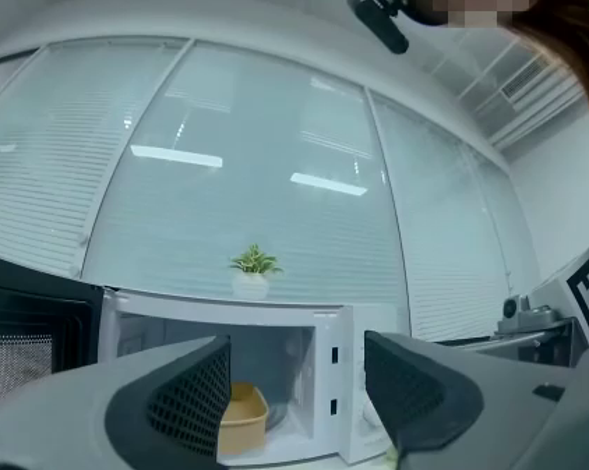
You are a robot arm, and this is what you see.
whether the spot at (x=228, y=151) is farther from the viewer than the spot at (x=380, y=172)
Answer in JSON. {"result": false}
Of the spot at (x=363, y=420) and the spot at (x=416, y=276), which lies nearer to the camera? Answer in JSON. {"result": "spot at (x=363, y=420)"}
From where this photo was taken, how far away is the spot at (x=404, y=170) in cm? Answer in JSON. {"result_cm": 97.8}
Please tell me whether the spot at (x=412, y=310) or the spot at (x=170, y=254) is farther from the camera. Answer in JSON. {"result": "spot at (x=412, y=310)"}
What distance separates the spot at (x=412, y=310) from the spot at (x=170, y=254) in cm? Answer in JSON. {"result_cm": 84.4}
